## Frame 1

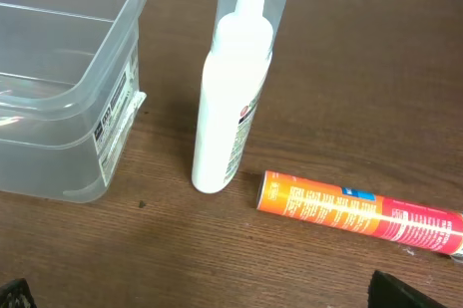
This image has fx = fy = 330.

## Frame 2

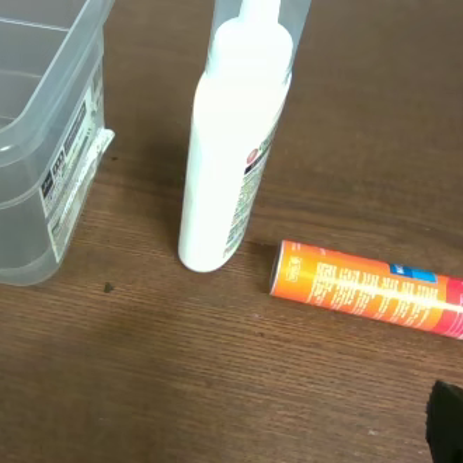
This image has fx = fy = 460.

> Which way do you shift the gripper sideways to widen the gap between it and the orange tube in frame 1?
left
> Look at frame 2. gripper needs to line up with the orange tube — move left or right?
right
